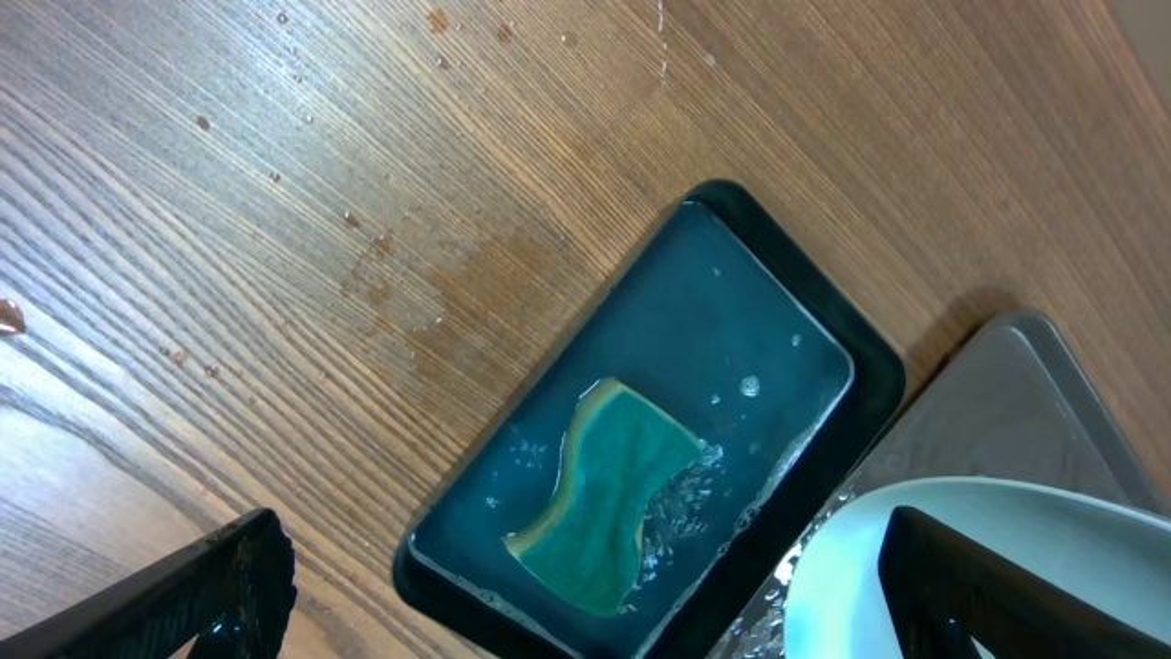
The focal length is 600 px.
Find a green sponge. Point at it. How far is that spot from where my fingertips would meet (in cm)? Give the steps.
Where the fingertips would meet: at (581, 541), depth ≈ 9.5 cm
Green sponge: at (613, 484), depth ≈ 35.2 cm
Ahead = object depth - fingertip depth = 35.2 - 9.5 = 25.7 cm
Right of the fingertips ≈ 1.7 cm
Down from the fingertips ≈ 5.7 cm
Total distance = √(ahead² + right² + down²) = √(25.7² + 1.7² + 5.7²) = 26.4 cm
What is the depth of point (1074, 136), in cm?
41.4
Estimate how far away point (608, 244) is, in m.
0.335
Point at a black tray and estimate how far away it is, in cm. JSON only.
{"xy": [879, 374], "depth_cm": 39.1}
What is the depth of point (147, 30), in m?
0.264
